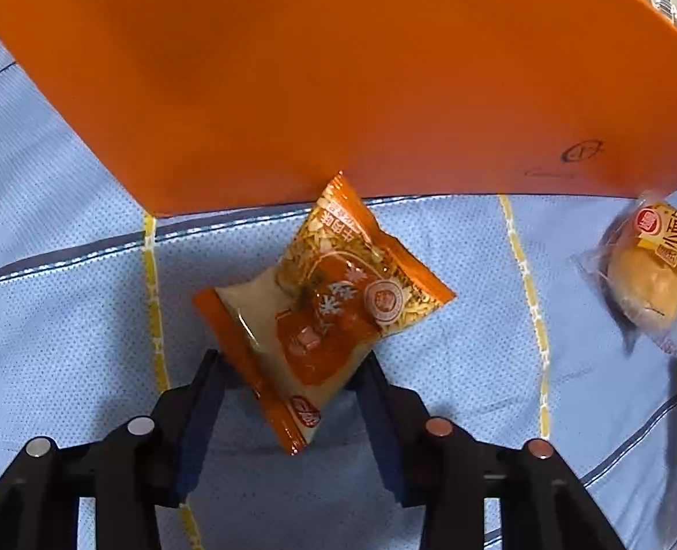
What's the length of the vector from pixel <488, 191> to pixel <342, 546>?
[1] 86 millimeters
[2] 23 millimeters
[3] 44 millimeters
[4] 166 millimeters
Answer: 4
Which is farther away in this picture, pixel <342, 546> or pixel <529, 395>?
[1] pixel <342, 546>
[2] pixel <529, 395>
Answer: 2
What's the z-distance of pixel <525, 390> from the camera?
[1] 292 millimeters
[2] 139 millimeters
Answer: 2
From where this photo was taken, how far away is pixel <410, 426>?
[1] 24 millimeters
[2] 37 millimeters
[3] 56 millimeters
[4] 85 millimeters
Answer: 4
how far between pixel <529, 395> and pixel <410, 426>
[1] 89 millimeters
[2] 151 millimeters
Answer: 1
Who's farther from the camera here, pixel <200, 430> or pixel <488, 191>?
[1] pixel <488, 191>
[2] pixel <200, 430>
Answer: 1
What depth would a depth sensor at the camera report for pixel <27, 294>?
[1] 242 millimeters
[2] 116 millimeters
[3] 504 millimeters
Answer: 2
